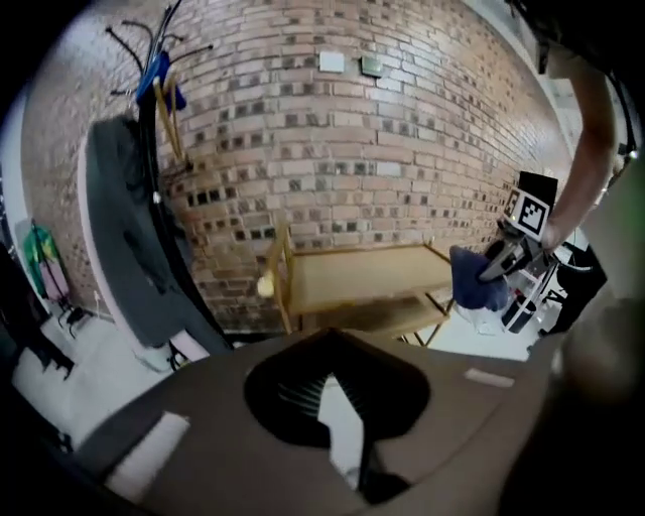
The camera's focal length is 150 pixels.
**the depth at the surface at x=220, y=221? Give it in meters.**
I'd estimate 0.565 m.

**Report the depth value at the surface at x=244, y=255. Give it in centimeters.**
Roughly 65.2 cm.

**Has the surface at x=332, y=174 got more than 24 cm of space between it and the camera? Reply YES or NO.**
YES

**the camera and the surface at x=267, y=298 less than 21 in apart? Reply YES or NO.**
NO

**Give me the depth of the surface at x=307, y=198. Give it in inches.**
It's 22.8 in away.

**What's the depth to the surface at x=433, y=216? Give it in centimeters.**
Estimated at 68.7 cm.

